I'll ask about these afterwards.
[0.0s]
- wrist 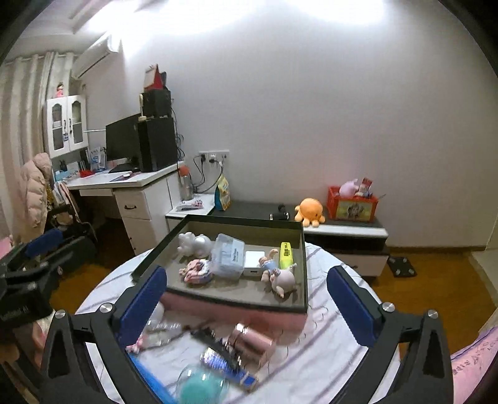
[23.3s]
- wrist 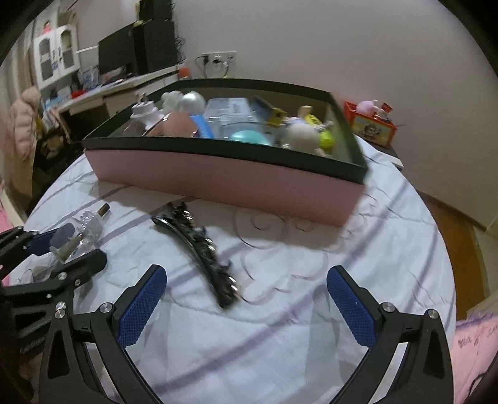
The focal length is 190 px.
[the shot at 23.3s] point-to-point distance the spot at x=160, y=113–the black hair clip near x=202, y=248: 8 inches
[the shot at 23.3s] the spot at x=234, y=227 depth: 6 inches
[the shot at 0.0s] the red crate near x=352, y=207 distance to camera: 42 inches
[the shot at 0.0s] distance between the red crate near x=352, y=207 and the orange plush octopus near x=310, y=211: 12 inches
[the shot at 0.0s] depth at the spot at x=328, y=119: 42 inches
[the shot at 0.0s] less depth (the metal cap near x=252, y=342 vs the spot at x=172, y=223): The metal cap near x=252, y=342
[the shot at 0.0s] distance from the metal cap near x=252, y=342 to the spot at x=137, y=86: 75 inches
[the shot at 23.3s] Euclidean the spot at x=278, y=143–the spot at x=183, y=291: 6 inches
